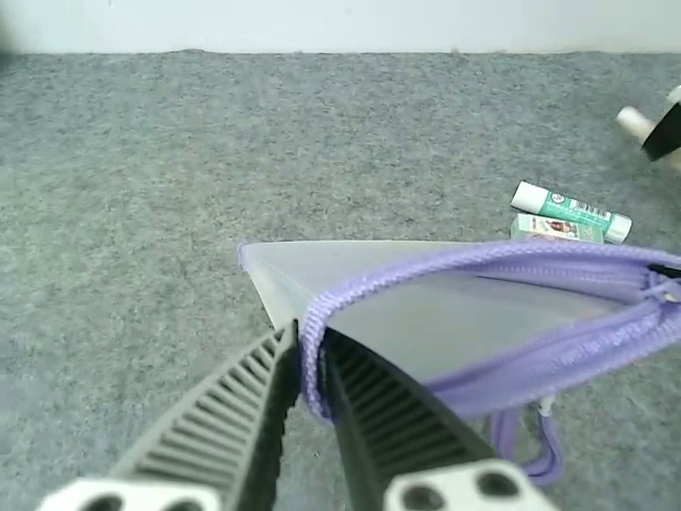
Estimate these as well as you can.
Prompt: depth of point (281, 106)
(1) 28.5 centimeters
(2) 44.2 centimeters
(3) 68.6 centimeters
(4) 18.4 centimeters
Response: 2

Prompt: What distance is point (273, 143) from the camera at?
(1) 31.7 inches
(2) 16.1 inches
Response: 2

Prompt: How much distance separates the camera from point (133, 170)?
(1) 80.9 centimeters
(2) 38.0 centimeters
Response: 2

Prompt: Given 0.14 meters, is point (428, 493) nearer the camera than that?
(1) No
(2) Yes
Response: 2

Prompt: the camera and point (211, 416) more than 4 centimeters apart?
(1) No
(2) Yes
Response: 2

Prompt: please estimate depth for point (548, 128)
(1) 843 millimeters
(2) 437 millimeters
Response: 2

